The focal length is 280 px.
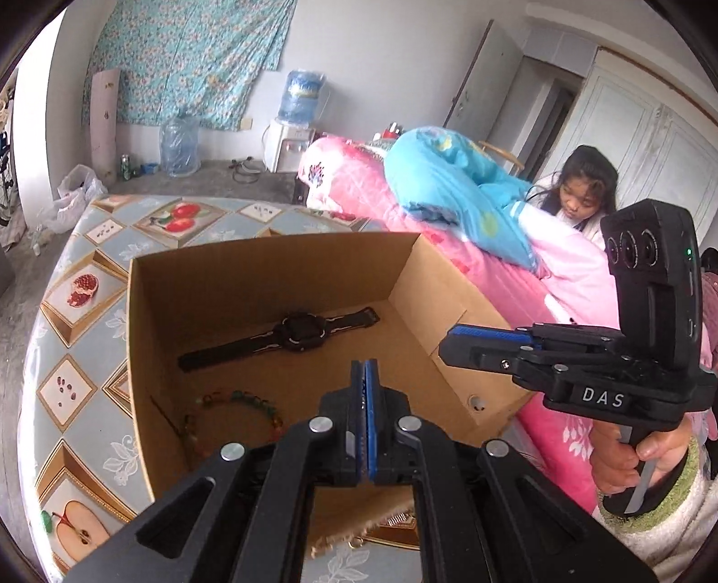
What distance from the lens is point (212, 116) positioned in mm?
1434

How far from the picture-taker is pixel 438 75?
5.849 ft

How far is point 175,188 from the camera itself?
1320mm

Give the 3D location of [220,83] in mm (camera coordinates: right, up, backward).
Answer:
(-908, 1395, -1293)

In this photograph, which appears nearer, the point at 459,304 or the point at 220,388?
the point at 220,388

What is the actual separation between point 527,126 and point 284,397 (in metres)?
3.82

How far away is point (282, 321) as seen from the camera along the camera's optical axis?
0.29 metres

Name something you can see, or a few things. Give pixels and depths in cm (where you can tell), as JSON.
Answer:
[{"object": "open cardboard box", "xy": [268, 252], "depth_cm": 23.5}, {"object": "coloured bead bracelet", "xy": [236, 406]}, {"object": "person", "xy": [581, 188], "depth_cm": 54.4}, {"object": "black watch", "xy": [300, 336], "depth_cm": 27.9}]

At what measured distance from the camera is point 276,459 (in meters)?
0.06

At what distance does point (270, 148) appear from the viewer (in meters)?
1.75

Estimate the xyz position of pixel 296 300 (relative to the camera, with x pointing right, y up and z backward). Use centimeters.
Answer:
(-6.6, -1.0, -29.3)

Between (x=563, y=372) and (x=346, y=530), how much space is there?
0.13 metres

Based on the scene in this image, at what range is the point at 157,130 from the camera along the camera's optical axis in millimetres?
1270

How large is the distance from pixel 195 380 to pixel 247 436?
2.89 inches

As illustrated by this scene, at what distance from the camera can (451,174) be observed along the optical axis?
46.9 cm

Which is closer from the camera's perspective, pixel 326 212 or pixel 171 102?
pixel 326 212

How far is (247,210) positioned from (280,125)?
153.7 centimetres

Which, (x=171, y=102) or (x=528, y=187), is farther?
(x=171, y=102)
